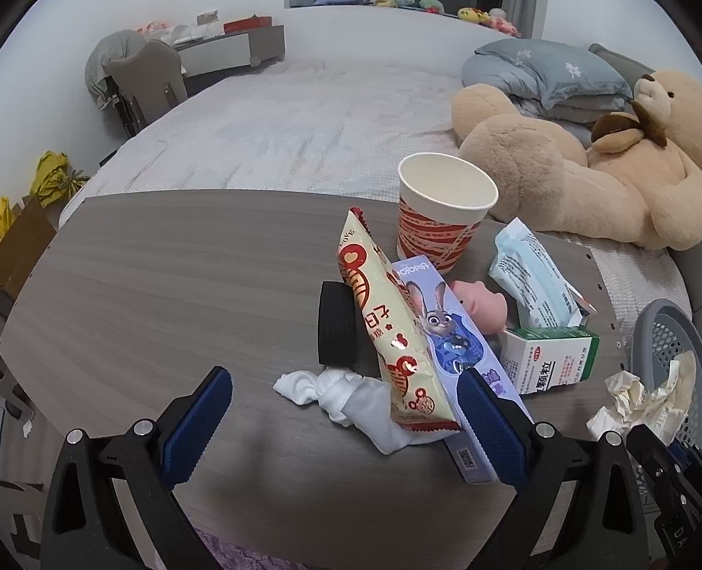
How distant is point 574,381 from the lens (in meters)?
0.147

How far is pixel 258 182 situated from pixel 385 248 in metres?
0.327

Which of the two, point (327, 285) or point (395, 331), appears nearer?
point (395, 331)

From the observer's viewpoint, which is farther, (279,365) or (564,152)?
(564,152)

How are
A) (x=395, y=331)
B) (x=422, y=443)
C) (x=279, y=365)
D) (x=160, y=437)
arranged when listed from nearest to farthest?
(x=160, y=437) < (x=395, y=331) < (x=422, y=443) < (x=279, y=365)

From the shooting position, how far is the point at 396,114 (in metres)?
0.695

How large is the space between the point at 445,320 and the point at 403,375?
6.4 cm

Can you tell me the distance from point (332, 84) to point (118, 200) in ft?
2.995

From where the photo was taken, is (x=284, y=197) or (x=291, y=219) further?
(x=284, y=197)

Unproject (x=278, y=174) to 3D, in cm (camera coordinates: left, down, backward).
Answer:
(13.1, -20.1, -47.2)

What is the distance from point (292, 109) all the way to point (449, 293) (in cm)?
76.9

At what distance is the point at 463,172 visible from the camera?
0.192 metres

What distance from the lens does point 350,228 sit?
149mm

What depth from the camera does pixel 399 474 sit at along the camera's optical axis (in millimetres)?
137

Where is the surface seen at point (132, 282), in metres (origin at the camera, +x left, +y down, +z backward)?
(0.210, -0.004, -0.210)

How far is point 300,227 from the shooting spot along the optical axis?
25.2 centimetres

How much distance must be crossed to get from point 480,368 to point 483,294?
0.181ft

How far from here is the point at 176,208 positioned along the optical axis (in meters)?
0.272

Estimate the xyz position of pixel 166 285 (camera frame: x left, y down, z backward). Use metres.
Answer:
(0.162, -0.001, -0.210)

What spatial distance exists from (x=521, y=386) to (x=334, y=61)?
1.750m

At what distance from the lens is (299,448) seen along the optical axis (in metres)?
0.145

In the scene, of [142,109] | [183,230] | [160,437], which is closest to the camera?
[160,437]

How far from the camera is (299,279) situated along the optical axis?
21.8cm
